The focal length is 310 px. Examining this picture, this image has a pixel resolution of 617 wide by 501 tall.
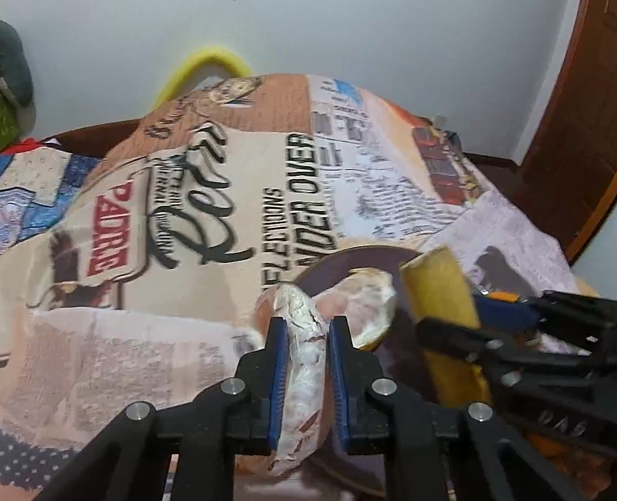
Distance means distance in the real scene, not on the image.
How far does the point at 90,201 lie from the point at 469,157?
2.163 meters

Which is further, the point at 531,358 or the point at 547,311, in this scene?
the point at 547,311

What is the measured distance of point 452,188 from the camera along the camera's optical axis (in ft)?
1.319

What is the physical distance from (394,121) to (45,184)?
79.3 cm

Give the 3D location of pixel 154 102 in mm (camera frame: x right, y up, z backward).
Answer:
(-682, 649, -1154)

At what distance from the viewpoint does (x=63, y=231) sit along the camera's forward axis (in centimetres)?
21.9

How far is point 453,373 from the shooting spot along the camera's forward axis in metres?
0.152

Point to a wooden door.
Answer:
(606, 87)

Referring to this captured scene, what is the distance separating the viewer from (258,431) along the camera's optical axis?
0.066 m

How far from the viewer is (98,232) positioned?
0.779 feet

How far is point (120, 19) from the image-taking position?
0.830 m

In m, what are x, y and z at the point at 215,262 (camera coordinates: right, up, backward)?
(-0.075, -0.010, -0.248)

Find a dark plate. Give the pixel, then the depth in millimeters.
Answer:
(361,260), 242 millimeters

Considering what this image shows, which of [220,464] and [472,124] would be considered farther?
[472,124]

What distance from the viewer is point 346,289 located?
213 millimetres

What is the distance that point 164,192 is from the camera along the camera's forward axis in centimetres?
31.0

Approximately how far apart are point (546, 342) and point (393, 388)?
0.247 metres

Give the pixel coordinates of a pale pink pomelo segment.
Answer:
(303, 367)

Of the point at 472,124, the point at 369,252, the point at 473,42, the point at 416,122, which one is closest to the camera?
the point at 369,252

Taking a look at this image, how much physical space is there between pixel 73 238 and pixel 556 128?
2405 millimetres
